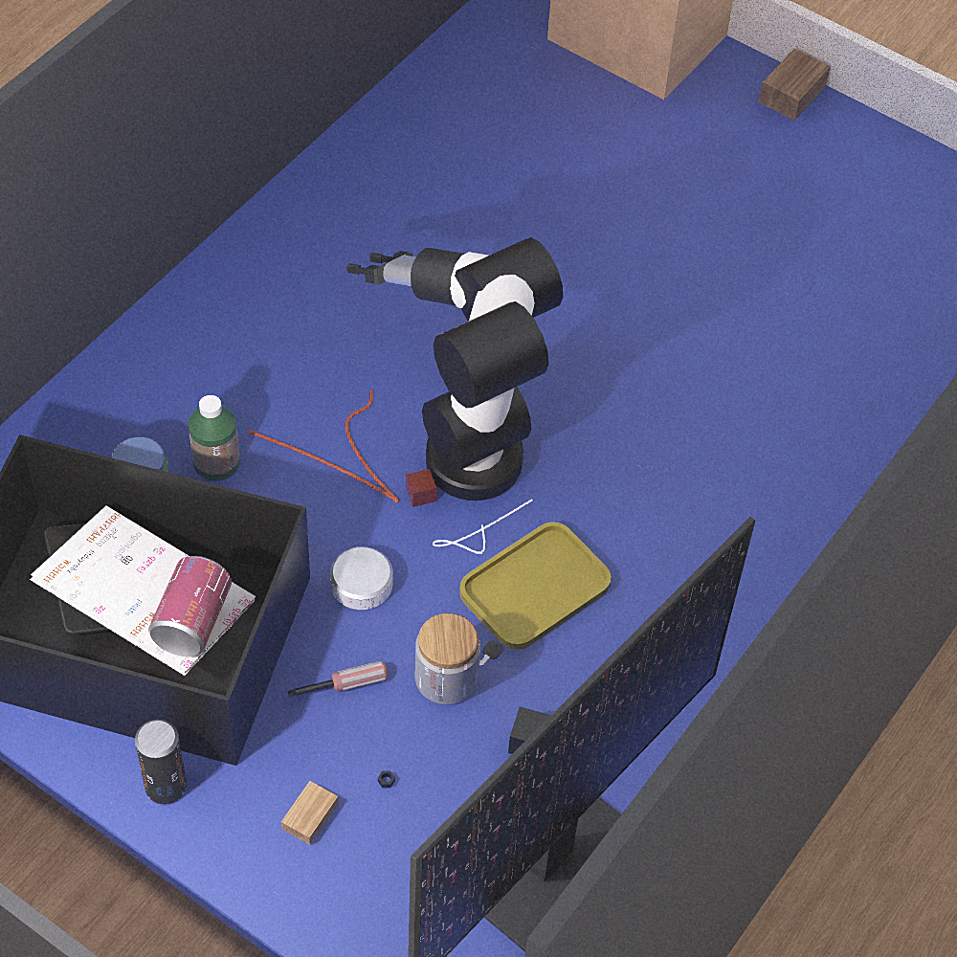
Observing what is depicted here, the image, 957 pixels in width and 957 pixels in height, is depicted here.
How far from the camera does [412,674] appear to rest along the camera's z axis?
2.733m

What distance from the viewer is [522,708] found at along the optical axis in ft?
8.715

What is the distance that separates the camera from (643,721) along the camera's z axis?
2433 millimetres

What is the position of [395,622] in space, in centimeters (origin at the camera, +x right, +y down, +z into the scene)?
(-11.2, 19.5, 277.8)

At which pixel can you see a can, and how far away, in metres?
(161, 761), 2.512 metres

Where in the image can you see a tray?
(534, 585)

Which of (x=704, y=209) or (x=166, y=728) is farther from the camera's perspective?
(x=704, y=209)

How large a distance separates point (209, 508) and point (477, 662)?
1.359ft

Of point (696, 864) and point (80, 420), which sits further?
point (80, 420)

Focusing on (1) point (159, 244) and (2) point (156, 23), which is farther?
(1) point (159, 244)

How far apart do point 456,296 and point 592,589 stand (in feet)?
1.481

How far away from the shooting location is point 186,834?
258.6 cm

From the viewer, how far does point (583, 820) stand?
8.552 feet

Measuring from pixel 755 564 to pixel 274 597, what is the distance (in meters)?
0.687

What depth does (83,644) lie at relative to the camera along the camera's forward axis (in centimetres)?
273.7

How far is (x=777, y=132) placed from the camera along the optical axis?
10.976 feet

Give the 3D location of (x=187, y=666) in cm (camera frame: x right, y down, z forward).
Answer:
(-36.7, 23.7, 259.0)

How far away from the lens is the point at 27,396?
116.81 inches

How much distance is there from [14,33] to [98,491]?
201.7 centimetres
